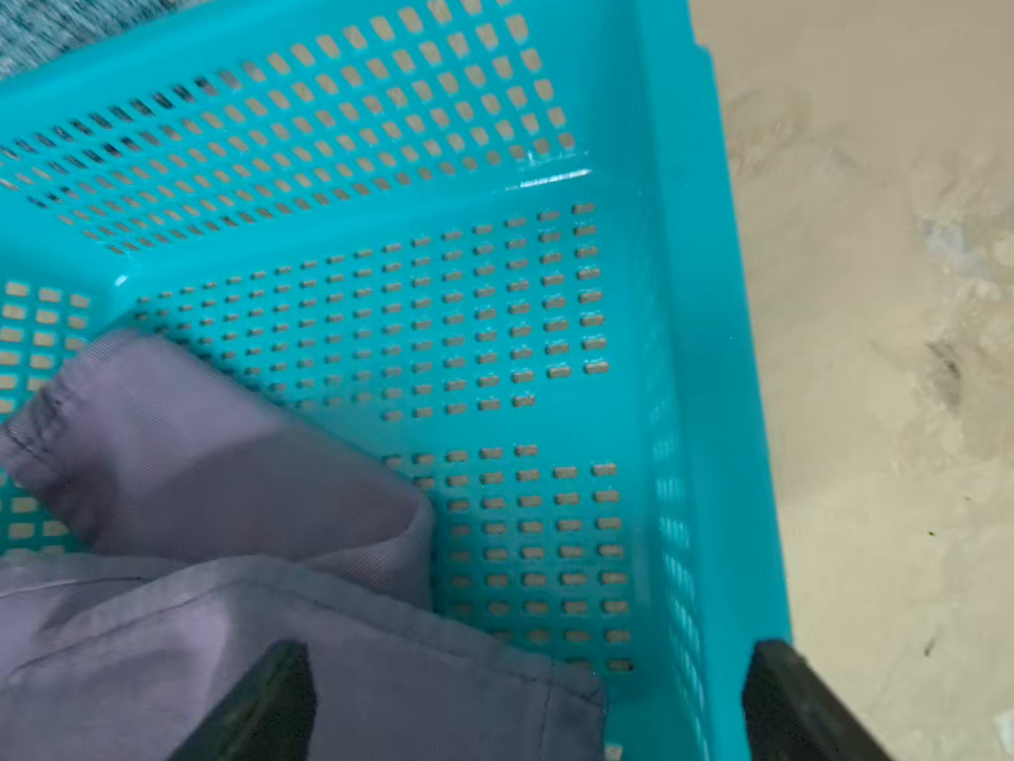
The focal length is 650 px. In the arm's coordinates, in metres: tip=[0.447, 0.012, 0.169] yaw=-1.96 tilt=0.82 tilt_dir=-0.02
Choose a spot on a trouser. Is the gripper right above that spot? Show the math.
Trouser: at (119, 706)
Where the gripper would land: (673, 586)
Gap right in the picture ≈ -0.156 m
Gap up in the picture ≈ -0.030 m
Picture right, in the arm's axes = (cos(yaw), sin(yaw)) = (cos(-1.96), sin(-1.96)) = (-0.379, -0.925)
Picture up, in the arm's axes = (-sin(yaw), cos(yaw)) = (0.925, -0.379)
Move = gap right * picture right + gap up * picture up = -0.156 * (-0.379, -0.925) + (-0.030) * (0.925, -0.379) = (0.031, 0.156) m
Target = tip + move = (0.447, 0.012) + (0.031, 0.156) = (0.478, 0.168) m
Distance to move = sqrt(0.031^2 + 0.156^2) = 0.159 m
Lined up (within 0.02 m)? 0.159 >= 0.02, so no
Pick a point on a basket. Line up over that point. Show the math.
Basket: at (316, 169)
Where the gripper would land: (673, 586)
Gap right in the picture ≈ -0.134 m
Gap up in the picture ≈ 0.155 m
Picture right, in the arm's axes = (cos(yaw), sin(yaw)) = (cos(-1.96), sin(-1.96)) = (-0.379, -0.925)
Picture up, in the arm's axes = (-sin(yaw), cos(yaw)) = (0.925, -0.379)
Move = gap right * picture right + gap up * picture up = -0.134 * (-0.379, -0.925) + 0.155 * (0.925, -0.379) = (0.194, 0.065) m
Target = tip + move = (0.447, 0.012) + (0.194, 0.065) = (0.641, 0.077) m
Distance to move = sqrt(0.194^2 + 0.065^2) = 0.205 m
Lined up before the move (within 0.02 m)? 0.205 >= 0.02, so no
